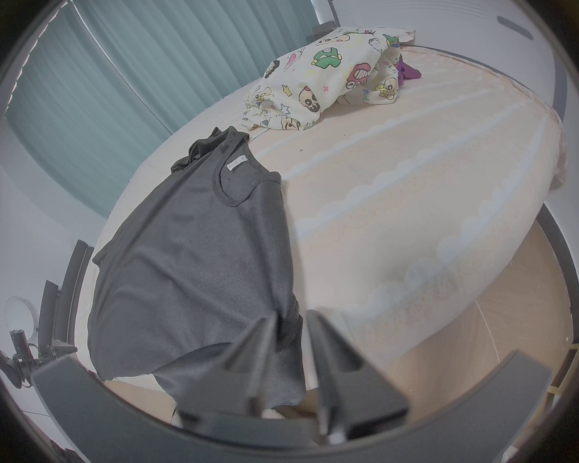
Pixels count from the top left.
### Judging from the image, how far is the point at (317, 309) from the point at (390, 348)?
[a] 54mm
[b] 31mm
[c] 95mm
[a] 54mm

### How far does the camera sit from the point at (166, 118)?
[a] 1051mm
[b] 487mm
[a] 1051mm

### How far away from the viewer does the point at (344, 124) sit?
[a] 194mm
[b] 331mm
[c] 565mm
[d] 963mm
[a] 194mm

### Estimate the distance between the camera and the point at (363, 237).
[a] 112mm
[b] 68mm
[a] 112mm

